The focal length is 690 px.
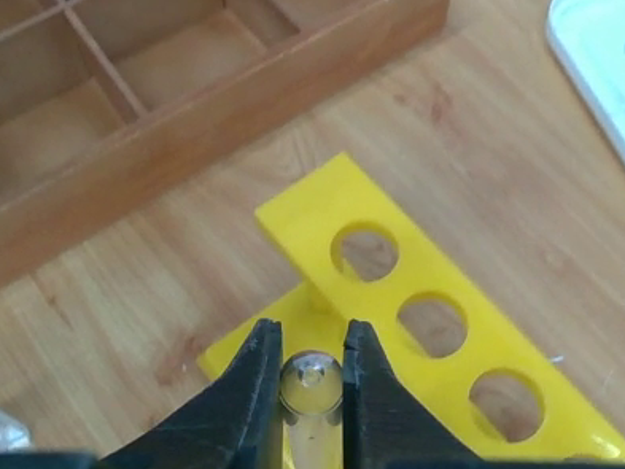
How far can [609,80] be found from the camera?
351mm

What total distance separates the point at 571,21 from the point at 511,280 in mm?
159

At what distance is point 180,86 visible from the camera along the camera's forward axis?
36.7 cm

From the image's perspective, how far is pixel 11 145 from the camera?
35.3 cm

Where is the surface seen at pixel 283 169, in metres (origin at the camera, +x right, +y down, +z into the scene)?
(-0.014, -0.032, 0.342)

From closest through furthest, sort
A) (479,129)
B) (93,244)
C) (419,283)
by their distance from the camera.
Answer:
(419,283) < (93,244) < (479,129)

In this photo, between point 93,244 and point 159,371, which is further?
point 93,244

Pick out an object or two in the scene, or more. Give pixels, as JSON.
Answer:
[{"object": "clear tube", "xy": [310, 398]}]

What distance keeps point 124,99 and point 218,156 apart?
0.173 feet

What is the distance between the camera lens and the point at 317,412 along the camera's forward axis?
127 mm

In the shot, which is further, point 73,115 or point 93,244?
point 73,115

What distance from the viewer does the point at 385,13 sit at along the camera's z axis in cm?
33.9

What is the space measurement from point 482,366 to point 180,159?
18.7cm

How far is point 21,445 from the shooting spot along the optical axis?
0.275 metres

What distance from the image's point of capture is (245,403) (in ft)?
0.317

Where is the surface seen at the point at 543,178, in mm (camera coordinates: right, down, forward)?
(115, -28, 334)

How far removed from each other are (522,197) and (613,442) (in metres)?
0.163

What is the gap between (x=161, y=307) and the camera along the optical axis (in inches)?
12.17
